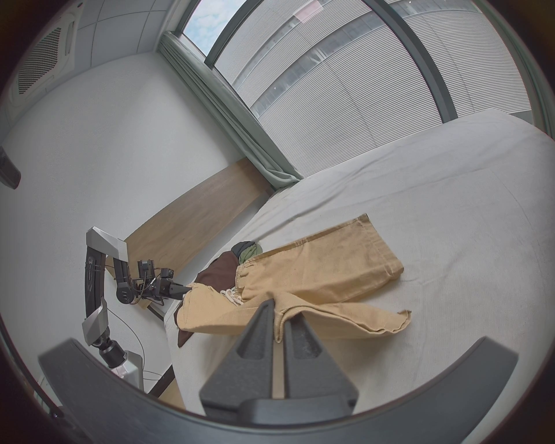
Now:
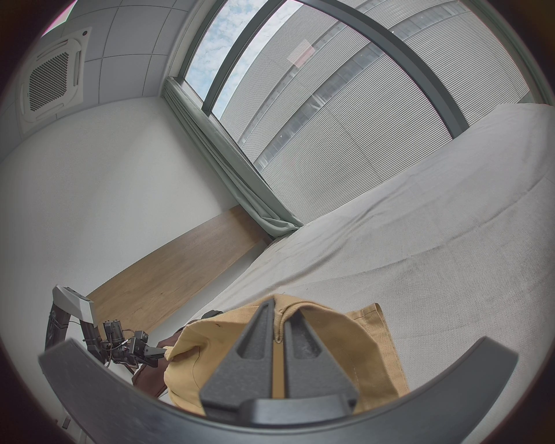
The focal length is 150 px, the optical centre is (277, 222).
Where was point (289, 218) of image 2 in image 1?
[292, 171]
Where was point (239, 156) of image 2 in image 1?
[246, 111]
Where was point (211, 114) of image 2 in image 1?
[213, 68]
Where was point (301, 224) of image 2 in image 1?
[302, 177]
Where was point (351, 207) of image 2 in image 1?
[347, 165]
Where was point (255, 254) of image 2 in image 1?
[260, 202]
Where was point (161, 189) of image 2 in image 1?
[170, 144]
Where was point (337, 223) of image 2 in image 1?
[336, 176]
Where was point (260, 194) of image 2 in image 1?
[265, 149]
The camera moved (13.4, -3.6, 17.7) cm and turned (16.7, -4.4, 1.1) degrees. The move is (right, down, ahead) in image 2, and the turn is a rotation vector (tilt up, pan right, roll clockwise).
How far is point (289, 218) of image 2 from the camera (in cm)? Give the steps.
Same point in image 1: (292, 171)
Lens distortion: small
Without the rotation = (292, 171) rotated by (-16.7, 4.4, -1.1) degrees = (302, 216)
Parallax in x = 302 - 289 = 13 px
Pixels from centre = 302 - 277 = 25 px
Depth = (focal length · move right - pixels from centre · move ahead) / parallax = (150 · 13.4 - 25 · 17.7) / 13 = (2010 - 442.5) / 13 = 1567.5 / 13 = 120.6 cm
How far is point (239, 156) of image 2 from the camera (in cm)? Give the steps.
Same point in image 1: (246, 111)
Lens distortion: too large to triangulate
Estimated depth ≈ 117.3 cm
